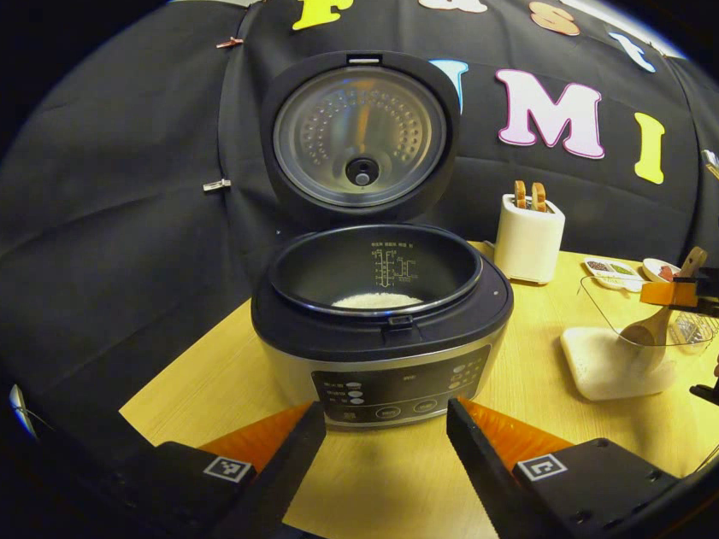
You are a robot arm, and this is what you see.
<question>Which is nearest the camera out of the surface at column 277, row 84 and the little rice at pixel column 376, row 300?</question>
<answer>surface at column 277, row 84</answer>
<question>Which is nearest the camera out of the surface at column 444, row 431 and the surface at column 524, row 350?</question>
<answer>surface at column 444, row 431</answer>
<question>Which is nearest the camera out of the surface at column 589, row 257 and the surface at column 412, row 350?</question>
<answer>surface at column 412, row 350</answer>
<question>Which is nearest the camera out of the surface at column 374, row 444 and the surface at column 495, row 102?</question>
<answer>surface at column 374, row 444</answer>
